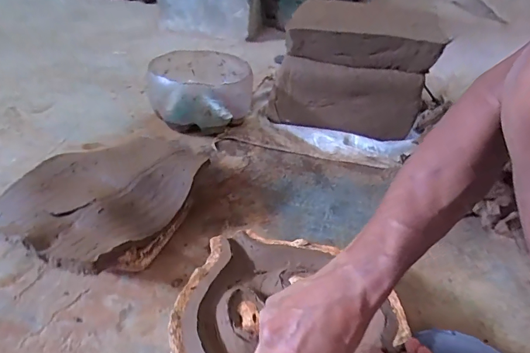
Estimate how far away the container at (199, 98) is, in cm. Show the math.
Edge pixels: (147, 93), (252, 93)
Real size ≈ 25.6 cm
Size in the image = 252 - 147 = 105 px
Focal length ≈ 400 px
Distance = focal length × real size / size in the image = 400 × 25.6 / 105 = 97.5 cm
